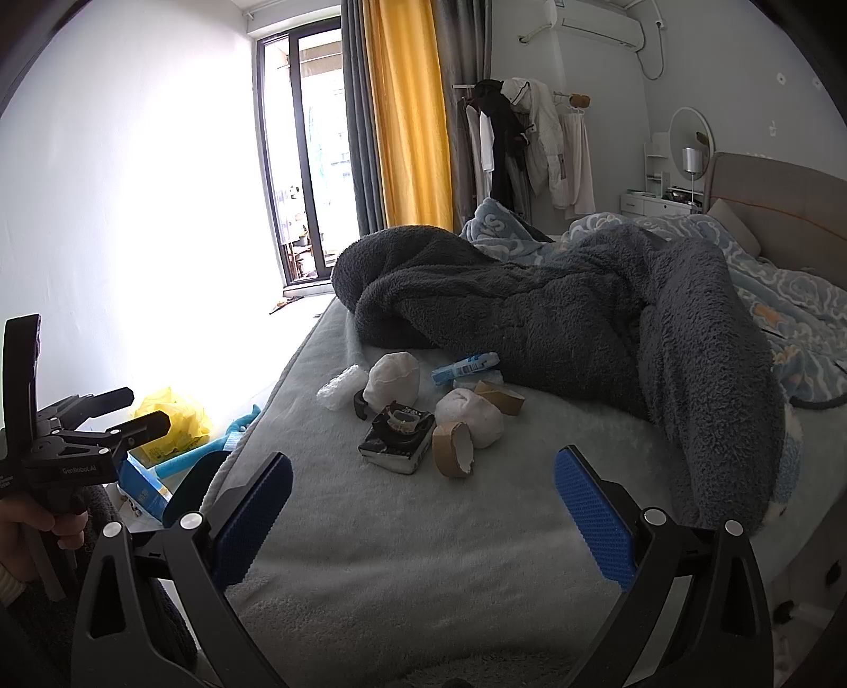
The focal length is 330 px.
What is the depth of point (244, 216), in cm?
174.8
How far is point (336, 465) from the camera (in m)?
0.286
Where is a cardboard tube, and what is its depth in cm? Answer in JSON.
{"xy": [507, 400], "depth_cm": 33.1}
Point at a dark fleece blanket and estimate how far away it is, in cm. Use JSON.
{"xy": [610, 340], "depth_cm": 33.9}
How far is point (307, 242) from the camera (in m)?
2.360
